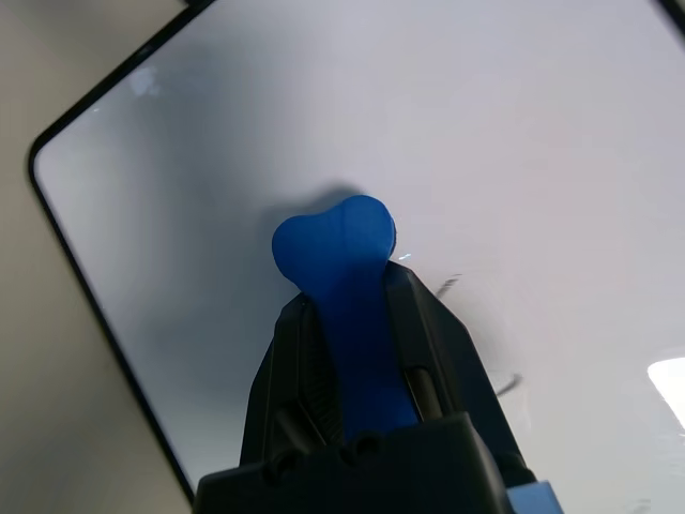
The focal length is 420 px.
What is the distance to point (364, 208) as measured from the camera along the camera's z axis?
12.2cm

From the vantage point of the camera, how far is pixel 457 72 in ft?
0.425

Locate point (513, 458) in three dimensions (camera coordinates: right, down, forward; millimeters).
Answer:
(29, 34, 70)

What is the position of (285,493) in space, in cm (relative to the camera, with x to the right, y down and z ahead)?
(-0.8, 3.6, 6.4)

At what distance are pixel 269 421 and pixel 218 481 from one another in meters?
0.019

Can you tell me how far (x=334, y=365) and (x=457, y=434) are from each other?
0.063 metres

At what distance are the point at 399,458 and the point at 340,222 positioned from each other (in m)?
0.074

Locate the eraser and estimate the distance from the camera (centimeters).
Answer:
(340,281), 12.1 centimeters

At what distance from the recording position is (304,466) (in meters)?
0.065

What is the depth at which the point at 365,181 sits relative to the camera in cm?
14.2

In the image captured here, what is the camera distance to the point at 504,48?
12.5 cm

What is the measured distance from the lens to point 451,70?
13.0 centimetres

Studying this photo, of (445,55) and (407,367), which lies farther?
(445,55)

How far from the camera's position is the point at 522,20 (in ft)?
0.403

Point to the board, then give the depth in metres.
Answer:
(514, 140), 0.129 metres

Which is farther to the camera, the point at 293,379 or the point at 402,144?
the point at 402,144

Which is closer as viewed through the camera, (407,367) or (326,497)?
(326,497)

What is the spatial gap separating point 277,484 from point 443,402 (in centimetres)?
3.3

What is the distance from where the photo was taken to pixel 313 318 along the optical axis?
4.67 inches
